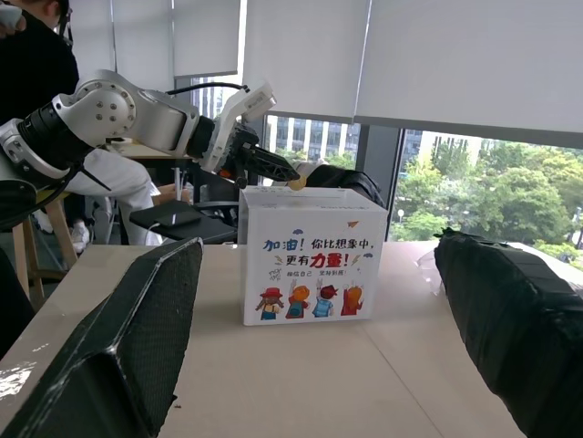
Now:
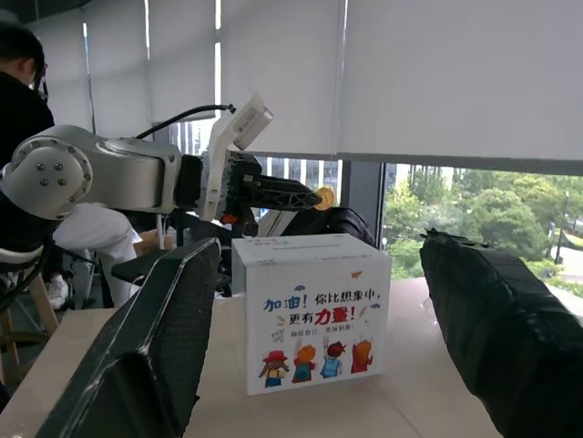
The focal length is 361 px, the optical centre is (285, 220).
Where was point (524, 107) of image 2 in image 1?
[549, 75]
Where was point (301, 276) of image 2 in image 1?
[300, 221]
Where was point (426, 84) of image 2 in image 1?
[452, 48]
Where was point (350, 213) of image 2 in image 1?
[362, 177]
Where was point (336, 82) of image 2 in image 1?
[361, 43]
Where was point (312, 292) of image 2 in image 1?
[310, 237]
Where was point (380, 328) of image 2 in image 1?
[372, 277]
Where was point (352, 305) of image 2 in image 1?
[347, 252]
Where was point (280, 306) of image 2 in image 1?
[278, 246]
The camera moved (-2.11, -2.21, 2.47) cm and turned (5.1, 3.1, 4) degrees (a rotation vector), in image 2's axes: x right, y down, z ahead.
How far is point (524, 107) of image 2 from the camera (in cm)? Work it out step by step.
Match in image 1: (549, 75)
Lens distortion: too large to triangulate
Depth ≈ 64.4 cm
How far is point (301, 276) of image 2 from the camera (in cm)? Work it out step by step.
Match in image 1: (300, 221)
Lens distortion: small
Without the rotation = (300, 221) rotated by (-5.1, -3.1, -4) degrees = (282, 253)
Parallax in y = 253 - 276 = -23 px
Pixels from centre = 253 - 220 = 33 px
Depth = (focal length * move down - pixels from centre * move ahead) / parallax = (361 * (-2.21) - 33 * 2.47) / (-23) = (-797.81 - 81.51) / (-23) = -879.32 / (-23) = 38.2 cm
